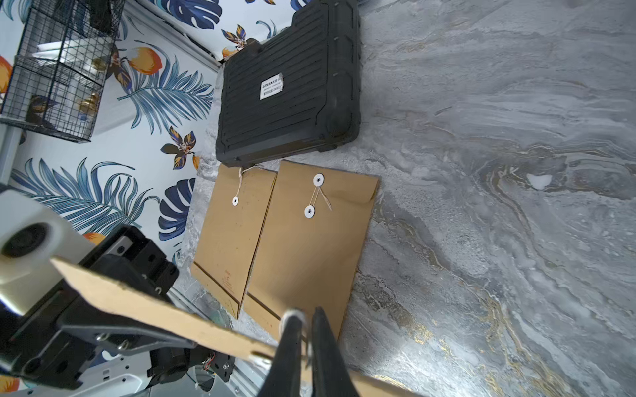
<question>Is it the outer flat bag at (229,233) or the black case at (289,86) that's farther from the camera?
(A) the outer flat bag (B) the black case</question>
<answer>A</answer>
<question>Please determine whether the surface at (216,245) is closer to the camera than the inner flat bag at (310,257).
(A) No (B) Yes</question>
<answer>A</answer>
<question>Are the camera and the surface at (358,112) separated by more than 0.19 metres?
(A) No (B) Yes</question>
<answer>B</answer>
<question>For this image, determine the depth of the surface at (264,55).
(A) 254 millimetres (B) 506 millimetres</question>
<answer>B</answer>
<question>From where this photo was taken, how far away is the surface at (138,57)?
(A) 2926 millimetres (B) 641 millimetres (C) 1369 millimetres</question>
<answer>B</answer>
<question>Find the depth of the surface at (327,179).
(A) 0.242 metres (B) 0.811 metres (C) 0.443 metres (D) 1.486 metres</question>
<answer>C</answer>
